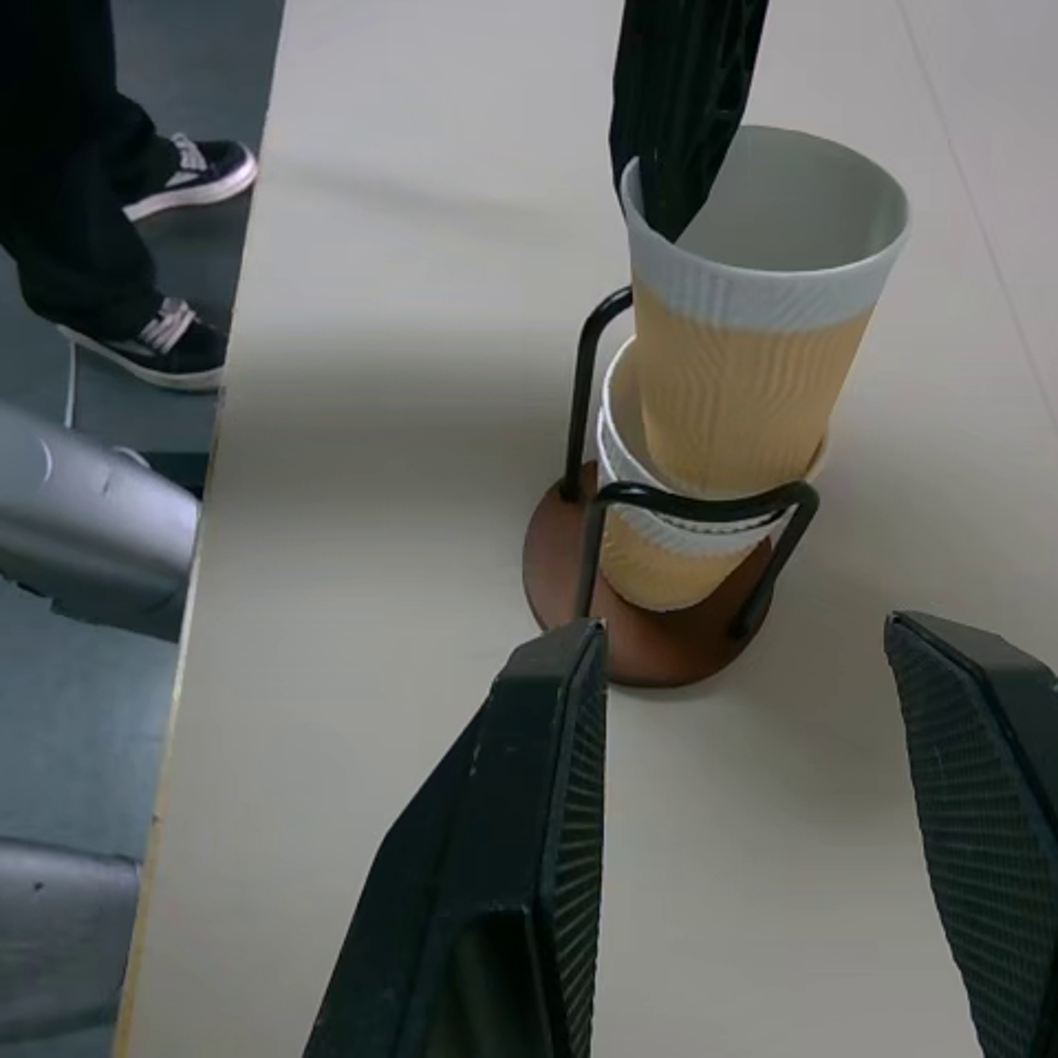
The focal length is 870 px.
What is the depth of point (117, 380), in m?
1.214
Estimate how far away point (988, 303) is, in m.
0.469
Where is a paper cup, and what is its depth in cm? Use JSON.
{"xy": [757, 307], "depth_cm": 19.9}
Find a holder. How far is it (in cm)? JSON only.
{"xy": [677, 649], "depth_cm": 33.3}
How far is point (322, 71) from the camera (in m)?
0.469
